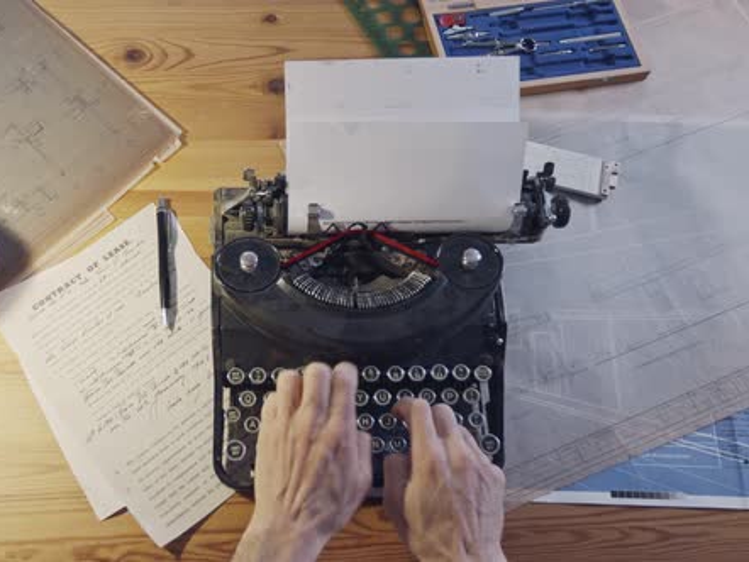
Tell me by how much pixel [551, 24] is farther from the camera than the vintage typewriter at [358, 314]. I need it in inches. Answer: Around 9.2 inches.
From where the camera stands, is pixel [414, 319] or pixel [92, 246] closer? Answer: Pixel [414, 319].
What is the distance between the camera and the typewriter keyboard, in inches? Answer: Around 41.0 inches.
